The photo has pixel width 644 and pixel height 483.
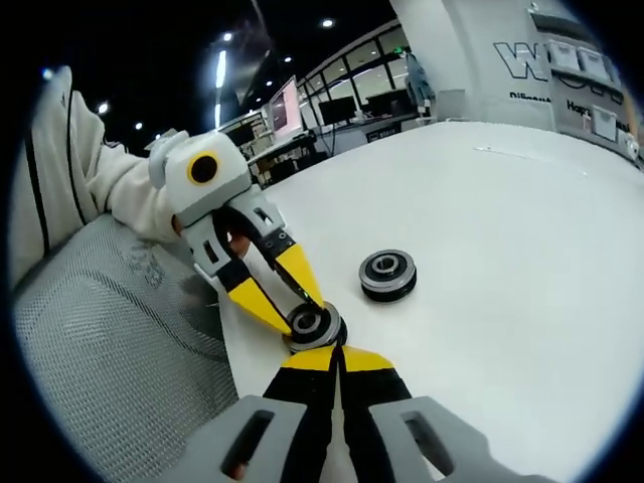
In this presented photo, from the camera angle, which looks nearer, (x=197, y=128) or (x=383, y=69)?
(x=383, y=69)

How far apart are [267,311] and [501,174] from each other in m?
0.364

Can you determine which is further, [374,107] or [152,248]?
[374,107]

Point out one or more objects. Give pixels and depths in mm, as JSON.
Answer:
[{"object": "wheel", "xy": [313, 324], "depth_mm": 128}]

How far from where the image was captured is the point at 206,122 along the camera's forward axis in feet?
13.036

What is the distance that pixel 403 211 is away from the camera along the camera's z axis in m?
0.243

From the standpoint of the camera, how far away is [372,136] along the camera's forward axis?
1.984 meters

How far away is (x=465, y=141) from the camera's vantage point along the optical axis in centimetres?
45.5

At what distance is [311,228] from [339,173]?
0.248 m

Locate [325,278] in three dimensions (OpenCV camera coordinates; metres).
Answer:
(-0.006, 0.028, 0.192)

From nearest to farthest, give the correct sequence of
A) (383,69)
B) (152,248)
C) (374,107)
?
(152,248)
(374,107)
(383,69)

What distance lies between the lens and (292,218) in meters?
0.339

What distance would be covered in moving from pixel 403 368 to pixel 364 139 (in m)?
2.222

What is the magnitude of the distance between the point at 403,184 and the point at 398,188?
0.048 feet

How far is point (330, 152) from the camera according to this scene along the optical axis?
242.6 cm

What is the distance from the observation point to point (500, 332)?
0.299 ft

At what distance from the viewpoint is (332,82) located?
3752 mm

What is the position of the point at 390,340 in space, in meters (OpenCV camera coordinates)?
(0.037, 0.058, 0.121)
